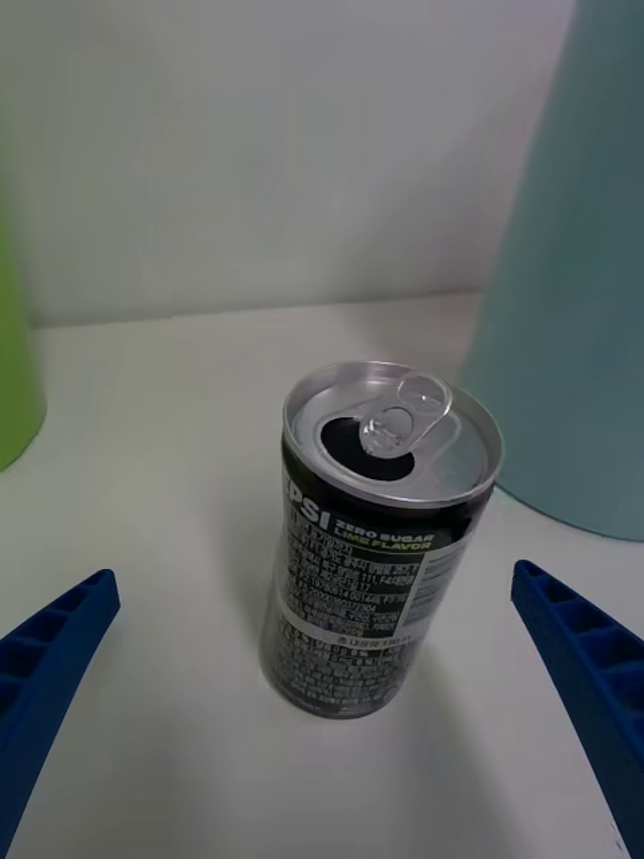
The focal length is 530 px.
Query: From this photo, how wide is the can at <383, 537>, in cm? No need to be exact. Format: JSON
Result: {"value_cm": 4}
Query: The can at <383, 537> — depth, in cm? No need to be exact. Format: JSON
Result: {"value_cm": 11}
